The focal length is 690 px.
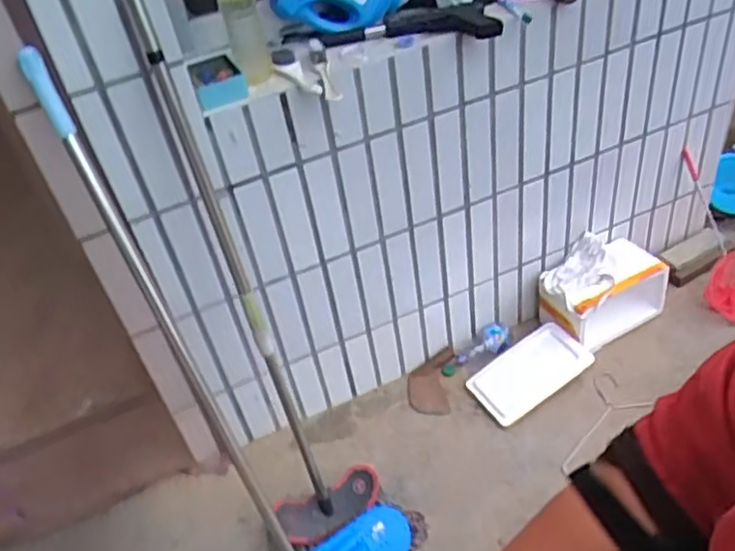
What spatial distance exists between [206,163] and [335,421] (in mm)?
741

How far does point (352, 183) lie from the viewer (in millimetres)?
1324

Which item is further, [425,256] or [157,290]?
[425,256]

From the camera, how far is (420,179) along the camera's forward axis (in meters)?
1.362

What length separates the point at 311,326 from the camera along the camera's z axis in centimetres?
151.8

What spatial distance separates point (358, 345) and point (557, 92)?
70.8 cm

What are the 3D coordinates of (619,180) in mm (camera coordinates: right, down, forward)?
(565, -214, 1537)

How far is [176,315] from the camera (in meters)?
1.328

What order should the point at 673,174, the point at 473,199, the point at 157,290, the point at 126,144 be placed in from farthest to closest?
the point at 673,174 > the point at 473,199 > the point at 157,290 > the point at 126,144

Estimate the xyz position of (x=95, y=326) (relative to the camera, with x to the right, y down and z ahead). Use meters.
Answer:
(-0.734, 0.137, 1.849)

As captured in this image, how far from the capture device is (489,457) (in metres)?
1.513

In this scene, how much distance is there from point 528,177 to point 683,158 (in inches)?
15.96

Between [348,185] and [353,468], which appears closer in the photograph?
[348,185]

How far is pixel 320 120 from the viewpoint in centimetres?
117.7

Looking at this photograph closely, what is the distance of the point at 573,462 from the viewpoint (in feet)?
4.719

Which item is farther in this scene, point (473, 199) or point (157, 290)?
point (473, 199)

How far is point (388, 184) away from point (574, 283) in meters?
0.535

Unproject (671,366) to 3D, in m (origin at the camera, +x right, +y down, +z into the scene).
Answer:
(0.705, 0.212, 1.590)

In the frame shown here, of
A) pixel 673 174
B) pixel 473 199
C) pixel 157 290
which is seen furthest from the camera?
pixel 673 174

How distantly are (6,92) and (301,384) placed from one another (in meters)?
0.876

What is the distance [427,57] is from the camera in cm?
115.2

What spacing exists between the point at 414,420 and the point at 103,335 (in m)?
0.893

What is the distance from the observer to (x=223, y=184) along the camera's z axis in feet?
3.967
